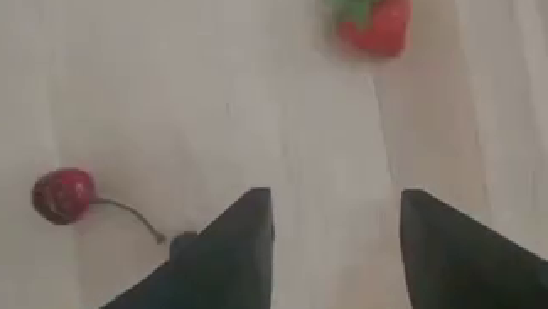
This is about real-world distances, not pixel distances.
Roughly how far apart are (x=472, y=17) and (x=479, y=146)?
62 millimetres

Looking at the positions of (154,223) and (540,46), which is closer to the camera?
(154,223)

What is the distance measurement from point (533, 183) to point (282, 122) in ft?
0.420

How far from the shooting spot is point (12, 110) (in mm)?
219

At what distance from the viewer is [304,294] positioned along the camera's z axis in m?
0.240

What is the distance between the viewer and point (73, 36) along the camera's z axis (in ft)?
0.737

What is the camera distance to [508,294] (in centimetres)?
6.5

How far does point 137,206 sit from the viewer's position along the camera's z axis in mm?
227

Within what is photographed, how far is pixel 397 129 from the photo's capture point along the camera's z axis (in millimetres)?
252

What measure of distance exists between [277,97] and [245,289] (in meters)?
0.157

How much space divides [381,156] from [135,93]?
11.2 centimetres

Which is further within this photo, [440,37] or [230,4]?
[440,37]

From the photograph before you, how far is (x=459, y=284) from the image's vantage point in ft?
0.251

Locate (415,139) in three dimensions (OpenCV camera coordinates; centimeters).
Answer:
(6.6, -0.7, 25.4)

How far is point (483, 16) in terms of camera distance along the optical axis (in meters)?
0.264

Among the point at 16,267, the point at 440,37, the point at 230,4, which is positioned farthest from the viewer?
the point at 440,37

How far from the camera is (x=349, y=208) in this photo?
246 mm

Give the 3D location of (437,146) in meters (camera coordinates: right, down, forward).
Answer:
(0.076, -0.004, 0.256)

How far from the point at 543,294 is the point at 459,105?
20.7cm

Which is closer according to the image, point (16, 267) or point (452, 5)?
point (16, 267)

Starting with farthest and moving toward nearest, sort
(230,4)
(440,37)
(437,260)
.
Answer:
(440,37)
(230,4)
(437,260)

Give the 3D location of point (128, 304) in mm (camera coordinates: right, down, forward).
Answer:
(-17, 18, 66)

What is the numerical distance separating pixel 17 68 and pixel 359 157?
14.9 centimetres
